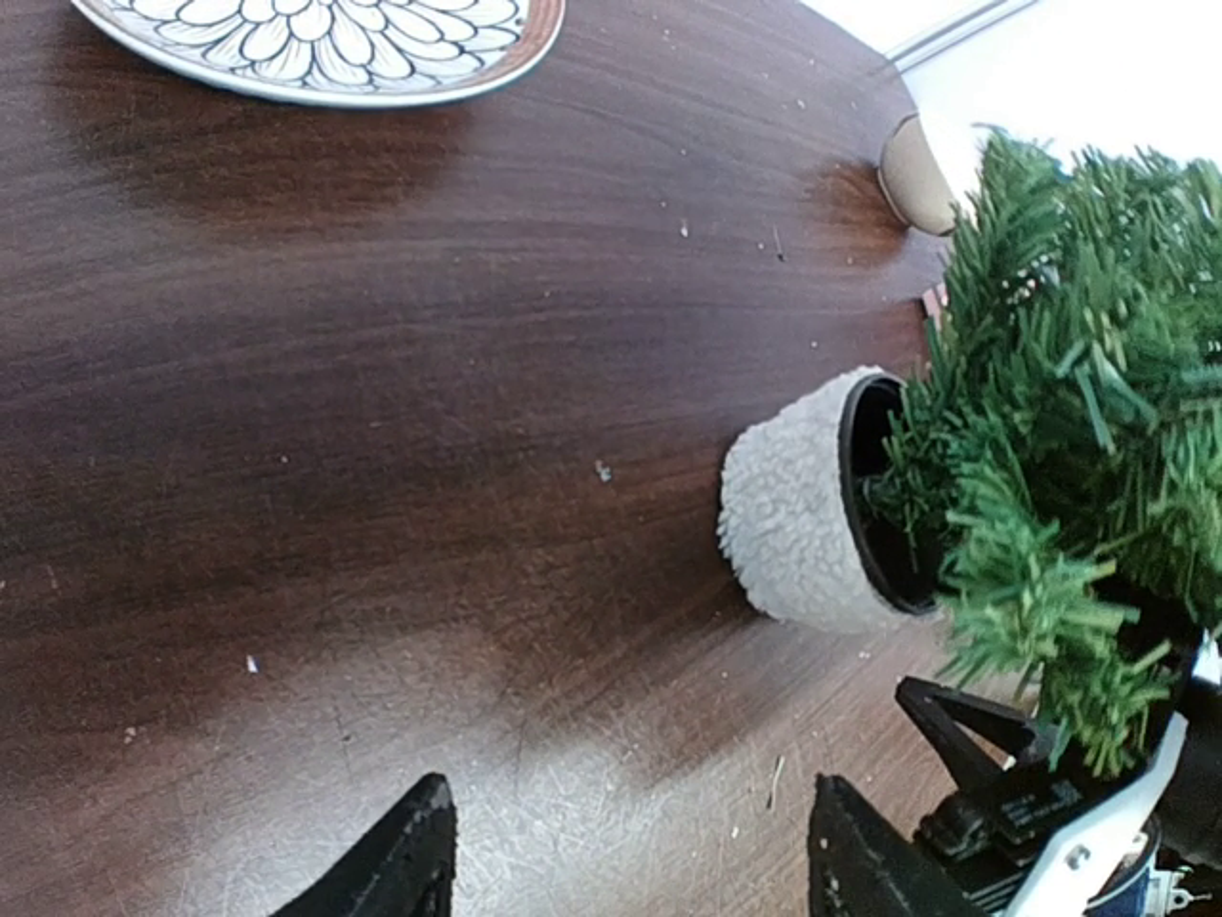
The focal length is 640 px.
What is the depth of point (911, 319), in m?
0.44
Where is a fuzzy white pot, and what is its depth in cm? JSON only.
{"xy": [791, 549], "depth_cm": 22.7}
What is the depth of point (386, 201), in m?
0.20
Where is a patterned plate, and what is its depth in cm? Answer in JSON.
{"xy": [312, 52], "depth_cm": 17.3}
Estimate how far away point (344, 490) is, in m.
0.17
